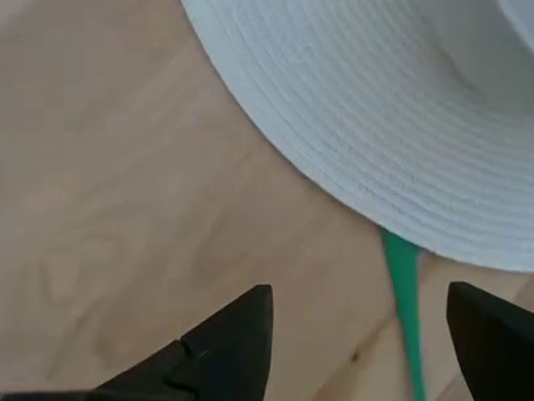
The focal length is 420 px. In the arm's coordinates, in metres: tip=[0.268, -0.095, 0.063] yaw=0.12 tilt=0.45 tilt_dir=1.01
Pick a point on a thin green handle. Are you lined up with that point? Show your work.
Thin green handle: pixel (404, 311)
Where the gripper would land: (295, 270)
Offset right in the image ≈ 0.048 m
Offset up in the image ≈ -0.020 m
Image right, in the arm's axes = (cos(yaw), sin(yaw)) = (cos(0.12), sin(0.12)) = (0.993, 0.120)
Image up, in the arm's axes = (-sin(yaw), cos(yaw)) = (-0.120, 0.993)
Move = offset right × image right + offset up × image up = 0.048 × (0.993, 0.120) + (-0.020) × (-0.120, 0.993) = (0.050, -0.014) m
New position = tip + move = (0.268, -0.095) + (0.050, -0.014) = (0.318, -0.109) m
Distance to move = √(0.050² + (-0.014)²) = 0.052 m
Lined up (within 0.02 m)? 0.052 ≥ 0.02, so no
